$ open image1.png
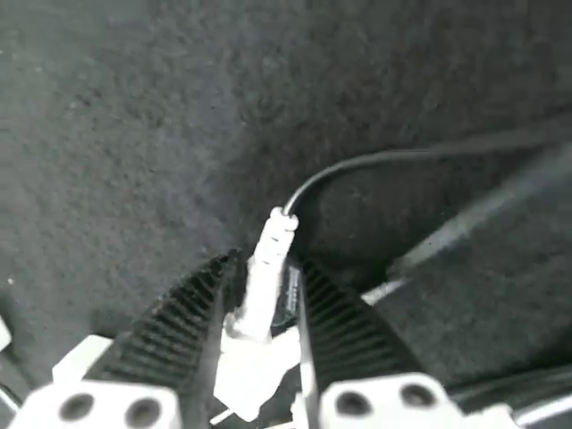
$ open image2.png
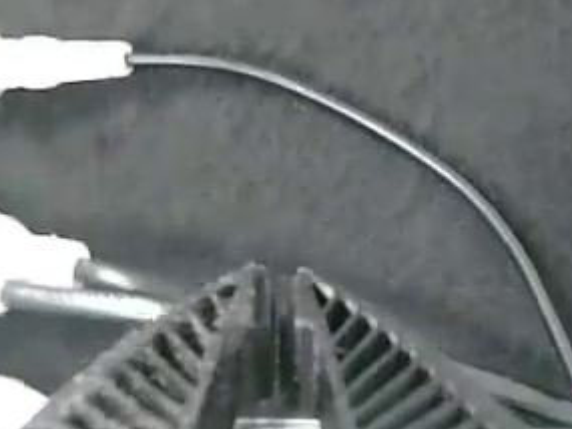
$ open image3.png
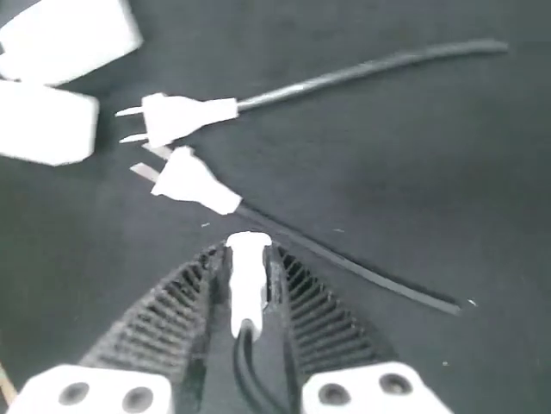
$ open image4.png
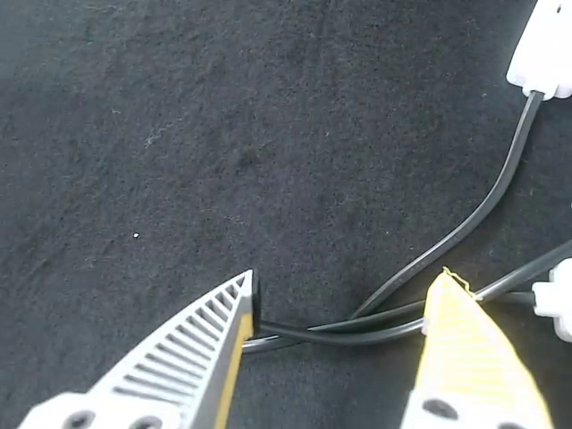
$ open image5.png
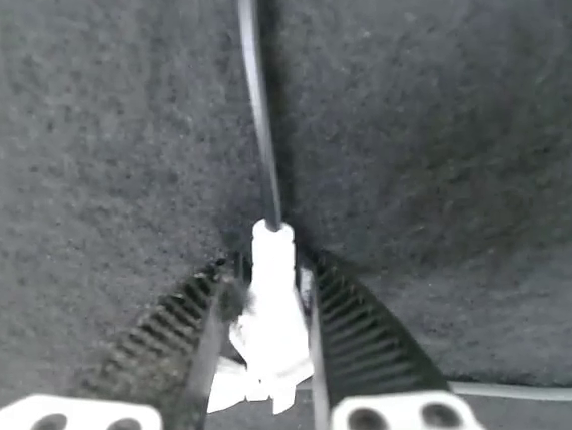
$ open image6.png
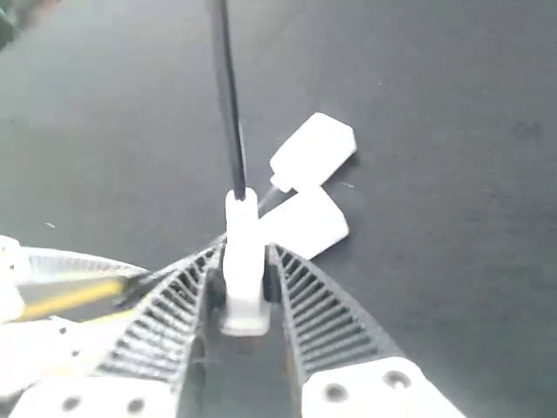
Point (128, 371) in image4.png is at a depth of 89 mm.
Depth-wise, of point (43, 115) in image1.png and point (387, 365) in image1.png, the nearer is point (387, 365) in image1.png.
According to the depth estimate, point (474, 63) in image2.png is 192 mm from the camera.
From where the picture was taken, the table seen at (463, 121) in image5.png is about 91 mm away.
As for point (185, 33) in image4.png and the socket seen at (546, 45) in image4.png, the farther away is point (185, 33) in image4.png.
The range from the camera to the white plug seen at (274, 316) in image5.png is 119 mm.
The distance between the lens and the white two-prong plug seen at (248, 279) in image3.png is 121 mm.
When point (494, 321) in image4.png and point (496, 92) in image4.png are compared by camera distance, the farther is point (496, 92) in image4.png.
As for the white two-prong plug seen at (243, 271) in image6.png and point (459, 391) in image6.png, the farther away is point (459, 391) in image6.png.
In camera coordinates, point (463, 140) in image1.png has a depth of 96 mm.
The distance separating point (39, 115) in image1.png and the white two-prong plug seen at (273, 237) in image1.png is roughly 81 mm.
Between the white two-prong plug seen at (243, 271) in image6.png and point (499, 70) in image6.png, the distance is 238 mm.
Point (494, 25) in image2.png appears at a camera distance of 192 mm.
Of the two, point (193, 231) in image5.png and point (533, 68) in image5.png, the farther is point (193, 231) in image5.png.
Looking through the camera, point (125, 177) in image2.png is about 209 mm away.
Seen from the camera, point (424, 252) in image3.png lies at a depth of 201 mm.
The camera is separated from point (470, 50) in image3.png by 180 mm.
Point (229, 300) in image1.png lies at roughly 116 mm from the camera.
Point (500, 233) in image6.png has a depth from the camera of 198 mm.
